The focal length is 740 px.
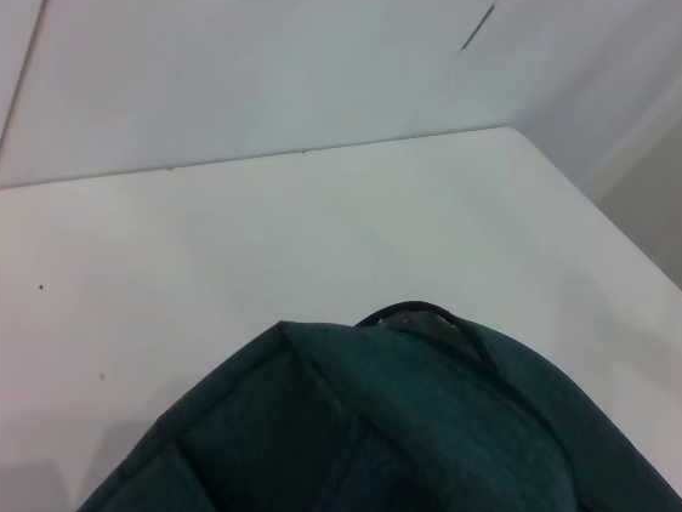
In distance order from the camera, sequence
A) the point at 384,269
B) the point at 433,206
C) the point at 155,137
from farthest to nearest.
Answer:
1. the point at 433,206
2. the point at 384,269
3. the point at 155,137

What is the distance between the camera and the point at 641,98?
109.1cm

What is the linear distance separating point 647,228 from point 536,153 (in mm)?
705

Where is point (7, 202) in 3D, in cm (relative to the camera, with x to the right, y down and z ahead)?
(-18.2, -3.0, 41.1)

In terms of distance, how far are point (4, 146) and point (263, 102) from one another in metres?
0.172

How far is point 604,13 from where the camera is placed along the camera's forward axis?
0.742 meters

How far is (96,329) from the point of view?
0.385 metres

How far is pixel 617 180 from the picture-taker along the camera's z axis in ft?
4.778

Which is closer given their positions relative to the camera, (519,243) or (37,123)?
(37,123)

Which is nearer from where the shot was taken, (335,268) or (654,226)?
(335,268)

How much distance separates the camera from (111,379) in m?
0.370

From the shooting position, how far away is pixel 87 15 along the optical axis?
0.351 meters

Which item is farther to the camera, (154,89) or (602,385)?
(602,385)

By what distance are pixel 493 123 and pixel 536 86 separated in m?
0.059

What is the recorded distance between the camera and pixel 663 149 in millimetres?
1398

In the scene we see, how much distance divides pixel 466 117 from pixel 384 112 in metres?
0.157

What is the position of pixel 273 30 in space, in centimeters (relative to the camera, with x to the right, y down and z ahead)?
(-4.0, -13.5, 44.3)

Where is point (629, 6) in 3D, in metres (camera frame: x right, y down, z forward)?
(0.299, -0.259, 0.767)

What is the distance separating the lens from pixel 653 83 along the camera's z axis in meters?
1.060

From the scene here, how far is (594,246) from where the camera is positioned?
0.767 m

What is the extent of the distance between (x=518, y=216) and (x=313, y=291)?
0.309 m

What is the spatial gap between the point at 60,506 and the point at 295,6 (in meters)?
0.295

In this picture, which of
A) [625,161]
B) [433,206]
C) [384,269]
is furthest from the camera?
[625,161]
